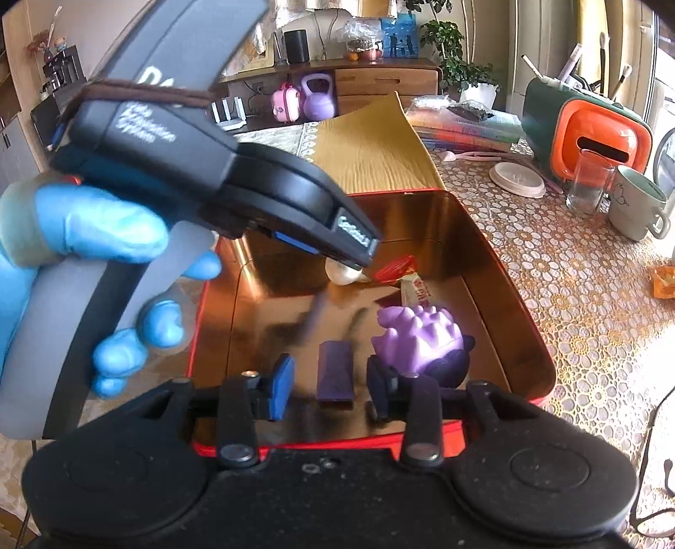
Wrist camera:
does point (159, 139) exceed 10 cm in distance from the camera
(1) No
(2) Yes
1
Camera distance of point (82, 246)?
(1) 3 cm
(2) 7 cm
2
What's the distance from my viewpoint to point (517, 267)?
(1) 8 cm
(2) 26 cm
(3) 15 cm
2
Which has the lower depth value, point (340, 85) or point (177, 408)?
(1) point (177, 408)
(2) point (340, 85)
1
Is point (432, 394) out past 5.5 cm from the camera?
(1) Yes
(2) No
1
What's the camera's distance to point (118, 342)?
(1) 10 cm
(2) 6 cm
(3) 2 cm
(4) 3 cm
1
